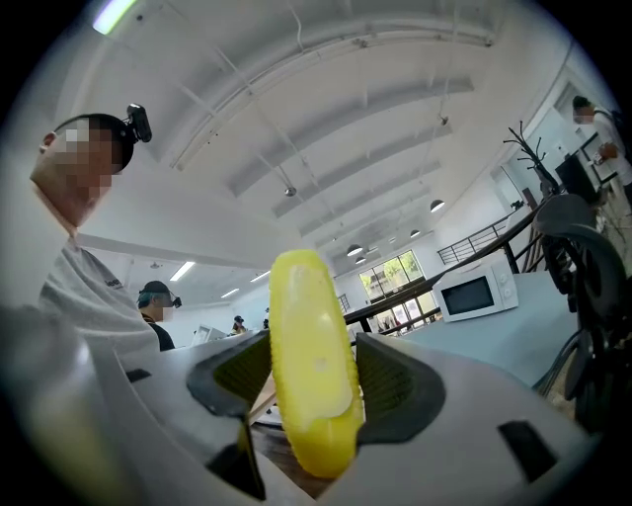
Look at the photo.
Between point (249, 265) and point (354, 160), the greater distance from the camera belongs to point (354, 160).
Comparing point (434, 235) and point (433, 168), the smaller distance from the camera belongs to point (433, 168).
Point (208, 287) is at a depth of 5.50 m.
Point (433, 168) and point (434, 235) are 4.08 m apart.
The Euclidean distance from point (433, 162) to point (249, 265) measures 6.30 m.
